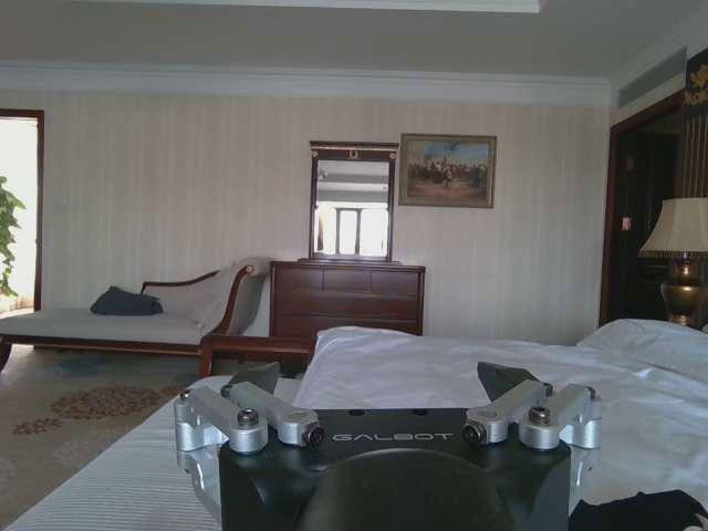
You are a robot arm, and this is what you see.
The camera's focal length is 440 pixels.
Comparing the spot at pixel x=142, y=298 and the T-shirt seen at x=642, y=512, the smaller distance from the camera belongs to the T-shirt seen at x=642, y=512.
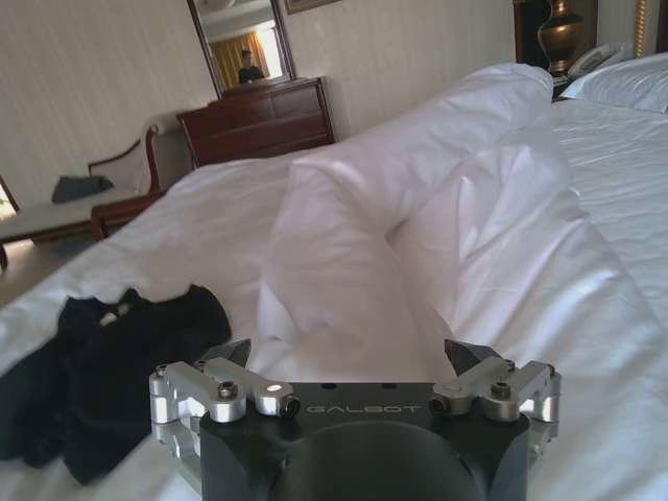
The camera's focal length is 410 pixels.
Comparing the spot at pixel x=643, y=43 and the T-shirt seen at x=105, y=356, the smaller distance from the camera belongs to the T-shirt seen at x=105, y=356.
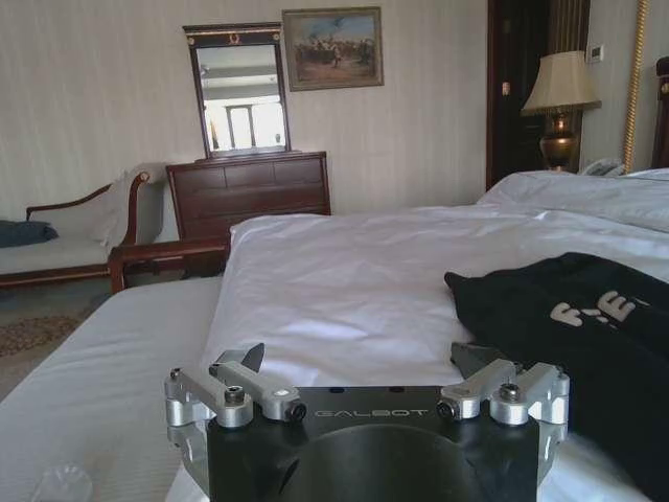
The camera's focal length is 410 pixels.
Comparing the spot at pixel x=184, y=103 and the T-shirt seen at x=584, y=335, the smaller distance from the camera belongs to the T-shirt seen at x=584, y=335.
